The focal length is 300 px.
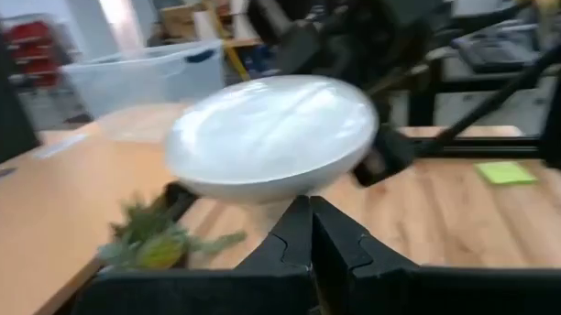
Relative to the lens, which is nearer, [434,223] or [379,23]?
[379,23]

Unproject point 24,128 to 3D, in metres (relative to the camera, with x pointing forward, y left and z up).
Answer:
(1.028, 0.885, 0.100)

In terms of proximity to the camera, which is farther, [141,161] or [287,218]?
[141,161]

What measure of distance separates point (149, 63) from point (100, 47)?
5.393 meters

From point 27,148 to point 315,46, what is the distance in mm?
1219

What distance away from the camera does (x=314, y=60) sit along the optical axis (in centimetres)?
24.0

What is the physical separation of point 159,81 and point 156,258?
1.746 ft

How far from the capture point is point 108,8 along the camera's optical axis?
496.7cm

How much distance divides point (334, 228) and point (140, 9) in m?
6.014

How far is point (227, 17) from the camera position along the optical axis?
7.588 feet

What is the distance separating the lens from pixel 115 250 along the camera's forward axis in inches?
15.61

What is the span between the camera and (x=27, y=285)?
1.534 feet

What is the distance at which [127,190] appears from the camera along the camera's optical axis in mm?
699

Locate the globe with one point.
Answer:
(274, 131)

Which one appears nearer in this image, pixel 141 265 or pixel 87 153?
pixel 141 265

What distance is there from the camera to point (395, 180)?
24.41 inches

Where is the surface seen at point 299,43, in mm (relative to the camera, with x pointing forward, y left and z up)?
(244, -15, 94)

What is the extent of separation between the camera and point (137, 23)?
5.097 metres
